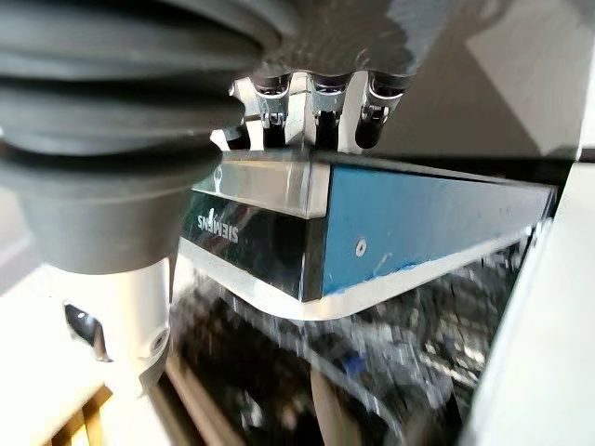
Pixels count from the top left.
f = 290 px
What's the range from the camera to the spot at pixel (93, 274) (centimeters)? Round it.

7 cm

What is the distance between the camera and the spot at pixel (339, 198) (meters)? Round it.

0.09 m

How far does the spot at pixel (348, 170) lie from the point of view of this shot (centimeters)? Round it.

9 cm

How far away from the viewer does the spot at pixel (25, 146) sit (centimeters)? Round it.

5 cm

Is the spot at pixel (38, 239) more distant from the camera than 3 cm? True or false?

True

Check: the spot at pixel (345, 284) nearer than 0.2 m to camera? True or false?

True

